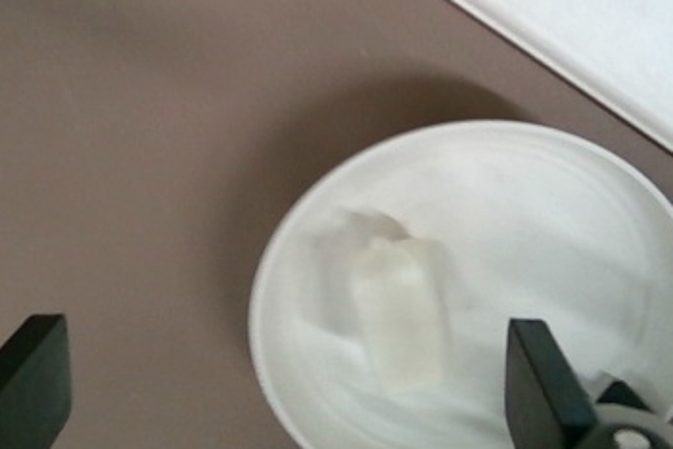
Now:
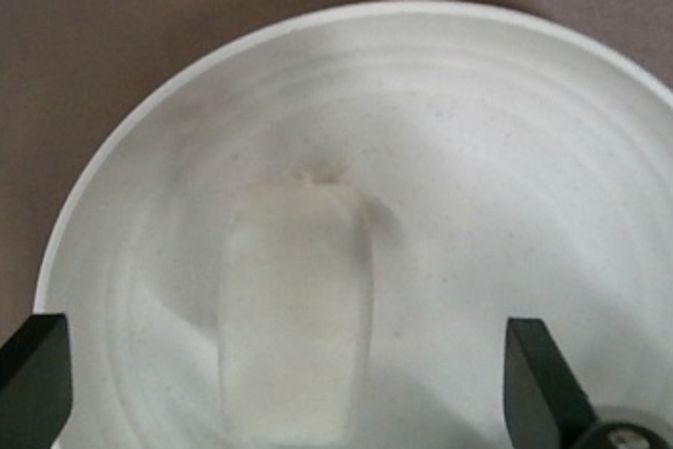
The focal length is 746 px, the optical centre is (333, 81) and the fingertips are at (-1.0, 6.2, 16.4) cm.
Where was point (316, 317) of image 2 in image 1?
[414, 321]
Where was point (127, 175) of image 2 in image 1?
[285, 264]
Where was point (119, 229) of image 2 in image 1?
[286, 294]
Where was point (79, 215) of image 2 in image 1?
[267, 295]
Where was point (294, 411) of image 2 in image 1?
[415, 374]
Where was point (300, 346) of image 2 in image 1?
[409, 339]
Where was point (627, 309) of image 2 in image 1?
[603, 255]
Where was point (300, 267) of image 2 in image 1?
[398, 296]
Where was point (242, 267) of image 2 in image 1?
[365, 304]
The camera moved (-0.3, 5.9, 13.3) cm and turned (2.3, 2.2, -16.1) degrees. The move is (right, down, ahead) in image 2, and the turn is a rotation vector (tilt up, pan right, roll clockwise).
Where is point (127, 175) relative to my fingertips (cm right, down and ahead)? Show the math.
Match in image 1: (285, 264)
Lens distortion: small
Corrected for the turn = (285, 264) rotated by (-2.3, -2.2, 16.1) degrees = (202, 272)
Shift in y = 272 - 175 = 97 px
Pixels from centre = 272 - 81 = 191 px
Depth = (focal length * move down - pixels from centre * move ahead) / shift = (746 * 5.9 - 191 * 13.3) / 97 = (4401.4 - 2540.3) / 97 = 1861.1 / 97 = 19.2 cm
Right of the camera = (x - centre x) * depth / focal length = (127 - 333) * 19.2 / 746 = -5.3 cm
Down from the camera = (y - centre y) * depth / focal length = (175 - 81) * 19.2 / 746 = 2.4 cm
Offset = (right, down, depth) - fingertips = (-5.3, 2.4, 19.2) - (-1.0, 6.2, 16.4) = (-4.3, -3.8, 2.8) cm
Between the fingers? no
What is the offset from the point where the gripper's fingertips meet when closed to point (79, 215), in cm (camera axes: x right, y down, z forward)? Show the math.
Match in image 1: (267, 295)
Lens distortion: small
Corrected for the turn = (267, 295) rotated by (-2.3, -2.2, 16.1) degrees = (175, 297)
Shift in x = 175 - 79 = 96 px
Pixels from centre = 175 - 333 = -158 px
Depth = (focal length * move right - pixels from centre * move ahead) / shift = (746 * (-0.3) - (-158) * 13.3) / 96 = (-223.8 - (-2101.4)) / 96 = 1877.6 / 96 = 19.6 cm
Right of the camera = (x - centre x) * depth / focal length = (79 - 333) * 19.6 / 746 = -6.7 cm
Down from the camera = (y - centre y) * depth / focal length = (215 - 81) * 19.6 / 746 = 3.5 cm
Offset = (right, down, depth) - fingertips = (-6.7, 3.5, 19.6) - (-1.0, 6.2, 16.4) = (-5.7, -2.7, 3.2) cm
Between the fingers? no
